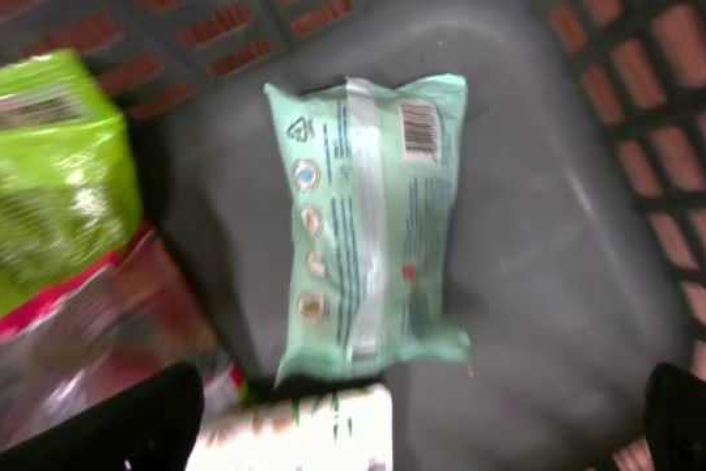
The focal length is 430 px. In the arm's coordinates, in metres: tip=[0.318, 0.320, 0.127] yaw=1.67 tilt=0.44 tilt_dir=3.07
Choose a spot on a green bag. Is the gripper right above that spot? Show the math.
Green bag: at (68, 195)
Where the gripper would land: (397, 302)
Offset right in the image ≈ -0.118 m
Offset up in the image ≈ 0.047 m
Image right, in the arm's axes = (cos(yaw), sin(yaw)) = (cos(1.67), sin(1.67)) = (-0.099, 0.995)
Image up, in the arm's axes = (-sin(yaw), cos(yaw)) = (-0.995, -0.099)
Move = offset right · image right + offset up · image up = -0.118 · (-0.099, 0.995) + 0.047 · (-0.995, -0.099) = (-0.035, -0.122) m
Goal = tip + move = (0.318, 0.320) + (-0.035, -0.122) = (0.283, 0.198) m
Distance to move = √((-0.035)² + (-0.122)²) = 0.127 m
Lined up (within 0.02 m)? 0.127 ≥ 0.02, so no
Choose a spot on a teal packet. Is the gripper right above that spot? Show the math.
Teal packet: at (368, 136)
Where the gripper would land: (397, 302)
Offset right in the image ≈ -0.013 m
Offset up in the image ≈ 0.071 m
Image right, in the arm's axes = (cos(yaw), sin(yaw)) = (cos(1.67), sin(1.67)) = (-0.099, 0.995)
Image up, in the arm's axes = (-sin(yaw), cos(yaw)) = (-0.995, -0.099)
Move = offset right · image right + offset up · image up = -0.013 · (-0.099, 0.995) + 0.071 · (-0.995, -0.099) = (-0.069, -0.020) m
Goal = tip + move = (0.318, 0.320) + (-0.069, -0.020) = (0.249, 0.300) m
Distance to move = √((-0.069)² + (-0.020)²) = 0.072 m
Lined up (within 0.02 m)? 0.072 ≥ 0.02, so no
